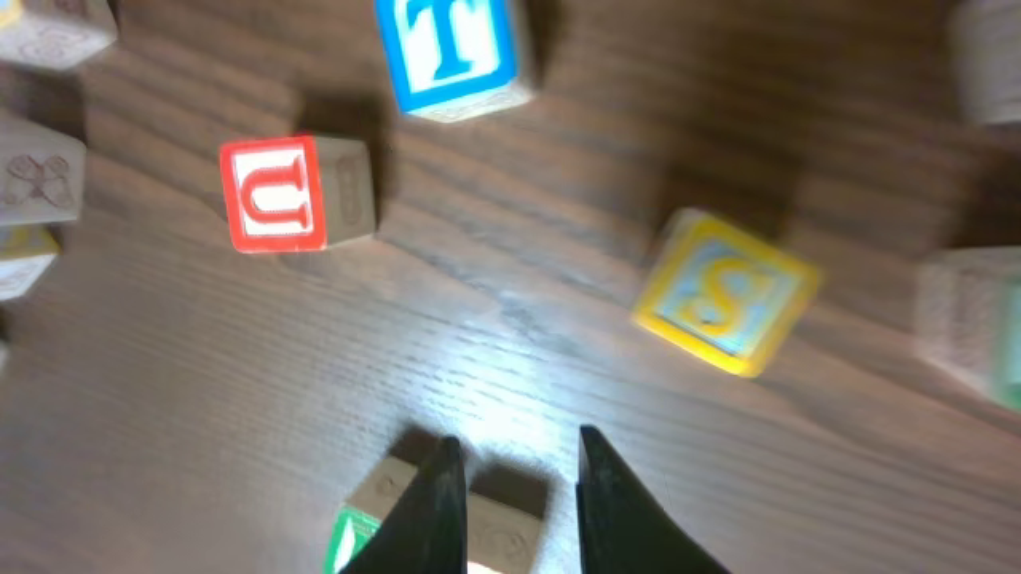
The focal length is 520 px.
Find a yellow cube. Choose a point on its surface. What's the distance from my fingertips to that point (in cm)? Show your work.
Where the fingertips would meet: at (504, 474), depth ≈ 9.5 cm
Yellow cube: at (728, 292), depth ≈ 11.9 cm
Forward = object depth - fingertip depth = 11.9 - 9.5 = 2.4 cm
Right of the fingertips ≈ 5.1 cm
Down from the fingertips ≈ -3.3 cm
Total distance = √(forward² + right² + down²) = √(2.4² + 5.1² + (-3.3)²) = 6.5 cm
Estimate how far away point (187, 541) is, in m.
0.218
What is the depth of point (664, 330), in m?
0.124
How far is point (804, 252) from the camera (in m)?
0.141
